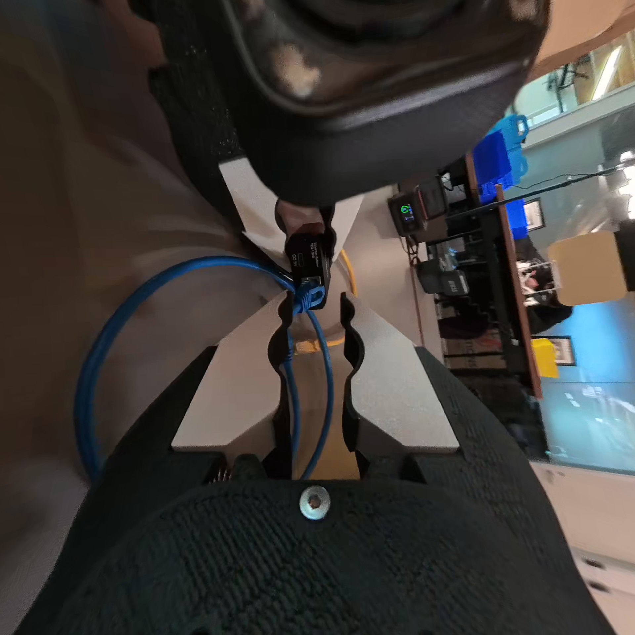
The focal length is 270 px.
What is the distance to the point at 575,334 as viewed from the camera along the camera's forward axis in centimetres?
300.6

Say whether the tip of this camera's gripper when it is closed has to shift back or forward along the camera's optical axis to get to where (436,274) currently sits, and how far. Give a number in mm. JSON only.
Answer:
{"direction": "forward", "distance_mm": 418}

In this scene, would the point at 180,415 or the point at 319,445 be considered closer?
the point at 180,415

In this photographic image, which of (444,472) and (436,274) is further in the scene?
(436,274)

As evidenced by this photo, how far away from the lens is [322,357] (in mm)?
264

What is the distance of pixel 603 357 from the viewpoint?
9.451ft

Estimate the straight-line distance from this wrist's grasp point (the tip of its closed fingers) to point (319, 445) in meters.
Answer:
0.139

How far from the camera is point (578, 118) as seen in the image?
9.467 feet

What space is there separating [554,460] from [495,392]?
0.918 m

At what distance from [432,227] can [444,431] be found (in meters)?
0.661

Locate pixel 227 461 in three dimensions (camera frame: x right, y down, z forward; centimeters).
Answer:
(-2.2, 3.4, 6.4)

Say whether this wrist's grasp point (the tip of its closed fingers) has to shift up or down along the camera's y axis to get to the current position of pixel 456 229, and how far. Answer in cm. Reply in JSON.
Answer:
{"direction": "up", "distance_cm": 62.9}

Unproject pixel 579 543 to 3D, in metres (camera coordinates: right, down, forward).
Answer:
(2.949, 2.550, 3.001)

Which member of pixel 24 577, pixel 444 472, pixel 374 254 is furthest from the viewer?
pixel 374 254

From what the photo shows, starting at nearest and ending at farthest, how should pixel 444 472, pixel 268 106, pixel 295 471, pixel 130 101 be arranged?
pixel 268 106, pixel 444 472, pixel 130 101, pixel 295 471

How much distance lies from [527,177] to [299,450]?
4.285 m

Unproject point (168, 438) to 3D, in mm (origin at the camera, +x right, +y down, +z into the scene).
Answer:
(-37, 30, 65)

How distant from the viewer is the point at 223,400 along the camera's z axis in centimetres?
7.5

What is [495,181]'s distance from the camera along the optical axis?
1627mm

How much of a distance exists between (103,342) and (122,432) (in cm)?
4.5

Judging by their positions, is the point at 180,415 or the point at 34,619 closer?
the point at 34,619

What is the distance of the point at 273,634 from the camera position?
1.44 inches

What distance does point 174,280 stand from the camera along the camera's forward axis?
0.156 metres

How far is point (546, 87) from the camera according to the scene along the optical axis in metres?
3.383

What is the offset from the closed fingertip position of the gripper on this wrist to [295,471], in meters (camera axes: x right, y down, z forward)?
(-0.018, 0.136, 0.058)

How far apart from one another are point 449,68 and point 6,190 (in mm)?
160

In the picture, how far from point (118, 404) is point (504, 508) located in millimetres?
150
